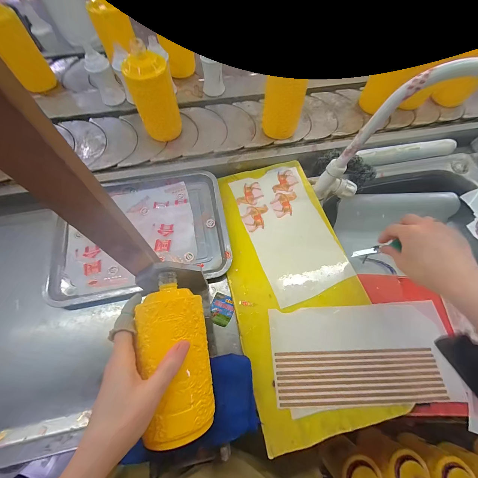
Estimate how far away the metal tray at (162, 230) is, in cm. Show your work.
Edges: (45, 287), (231, 248)
Real span: about 38.8 cm
Apparent span = sqrt((231 - 45)^2 + (287 - 248)^2) = 190 px
Focal length: about 220 px
Distance from the camera = focal length * real span / apparent span = 220 * 38.8 / 190 = 44.9 cm
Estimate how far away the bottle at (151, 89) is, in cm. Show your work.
Edges: (133, 39), (172, 140)
Real span: about 23.9 cm
Apparent span = sqrt((172 - 133)^2 + (140 - 39)^2) = 108 px
Distance from the camera = focal length * real span / apparent span = 220 * 23.9 / 108 = 48.7 cm
